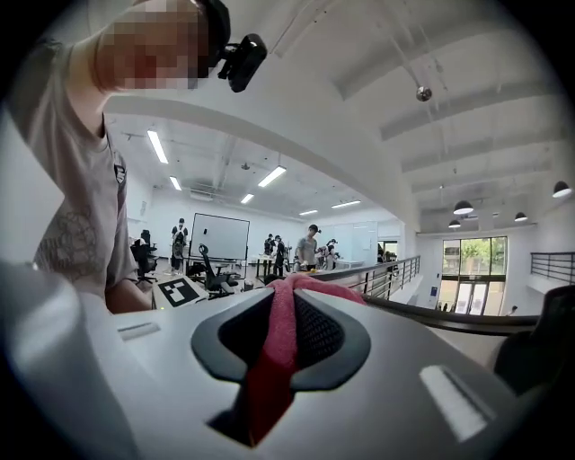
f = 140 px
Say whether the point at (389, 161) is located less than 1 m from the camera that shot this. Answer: No
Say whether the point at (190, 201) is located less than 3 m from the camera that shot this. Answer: No
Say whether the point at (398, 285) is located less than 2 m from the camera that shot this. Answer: No
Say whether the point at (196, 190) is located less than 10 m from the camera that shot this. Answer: Yes
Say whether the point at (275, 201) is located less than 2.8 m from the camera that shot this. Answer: No
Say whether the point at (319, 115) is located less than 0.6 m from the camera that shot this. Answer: No
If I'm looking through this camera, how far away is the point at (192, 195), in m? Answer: ~5.15 m
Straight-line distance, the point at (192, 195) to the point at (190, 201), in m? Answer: ~0.31 m
